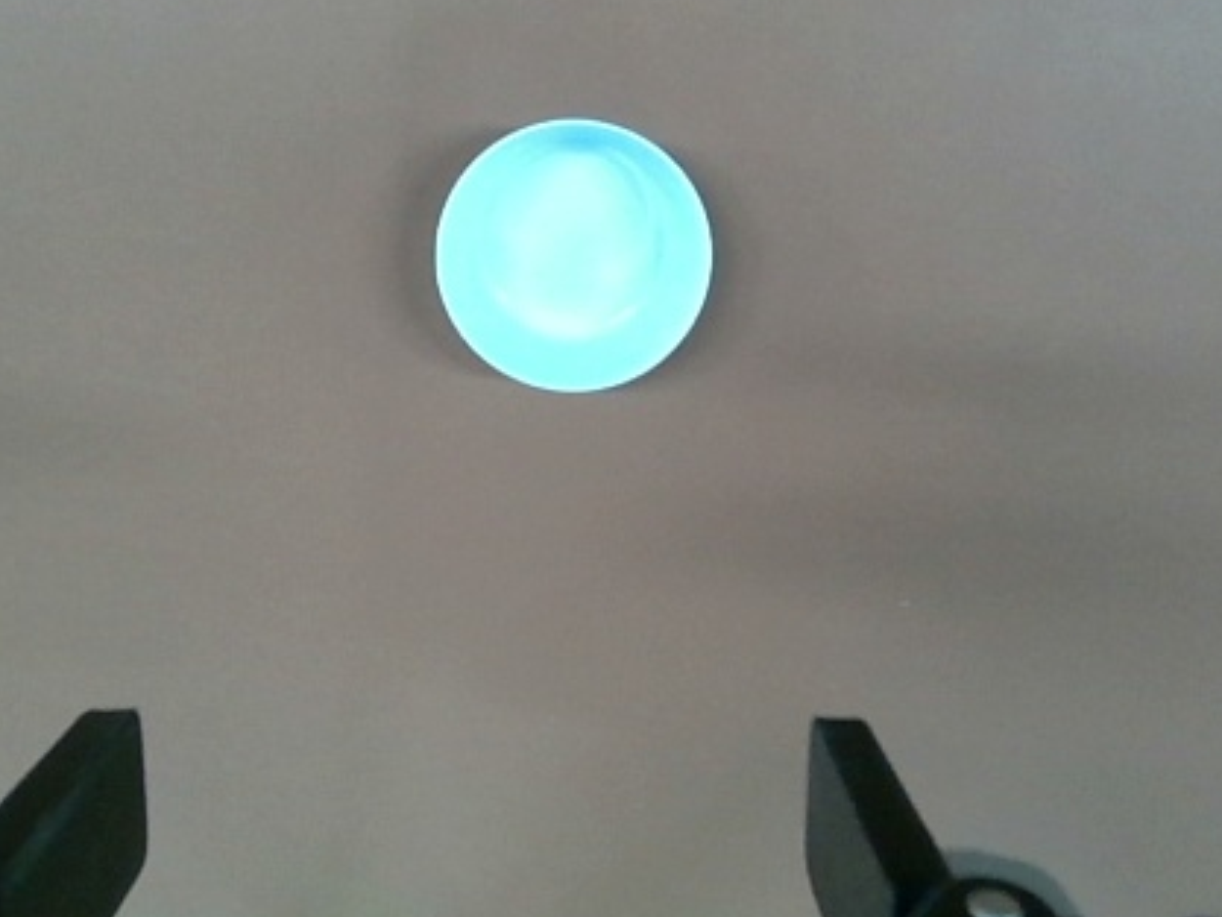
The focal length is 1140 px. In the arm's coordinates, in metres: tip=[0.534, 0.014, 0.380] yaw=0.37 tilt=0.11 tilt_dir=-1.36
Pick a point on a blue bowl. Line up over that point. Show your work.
Blue bowl: at (575, 259)
Spot straight below the gripper: (543, 285)
Error right in the image ≈ 0.015 m
Error up in the image ≈ 0.013 m
Image right, in the arm's axes = (cos(yaw), sin(yaw)) = (cos(0.37), sin(0.37)) = (0.932, 0.362)
Image up, in the arm's axes = (-sin(yaw), cos(yaw)) = (-0.362, 0.932)
Move = error right × image right + error up × image up = 0.015 × (0.932, 0.362) + 0.013 × (-0.362, 0.932) = (0.009, 0.018) m
Goal = tip + move = (0.534, 0.014) + (0.009, 0.018) = (0.543, 0.032) m
Distance to move = √(0.009² + 0.018²) = 0.02012 m
Lined up already (within 0.02 m)? 0.02012 ≥ 0.02, so no
